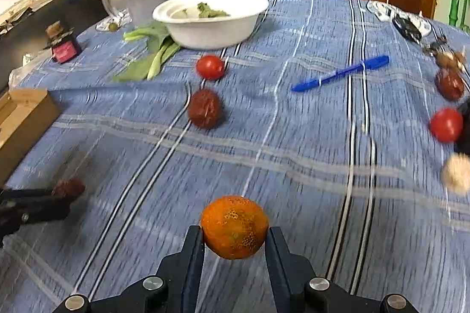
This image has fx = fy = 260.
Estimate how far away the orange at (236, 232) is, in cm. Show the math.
True size ≈ 2.9 cm
Opposite edges: (227, 196), (243, 258)
Size in pixels = sqrt((243 - 227)^2 + (258 - 196)^2) = 64 px
Distance from the camera = focal length * true size / size in pixels = 260 * 2.9 / 64 = 11.8 cm
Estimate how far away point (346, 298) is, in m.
0.068
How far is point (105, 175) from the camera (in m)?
0.204
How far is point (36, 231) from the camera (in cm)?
17.8
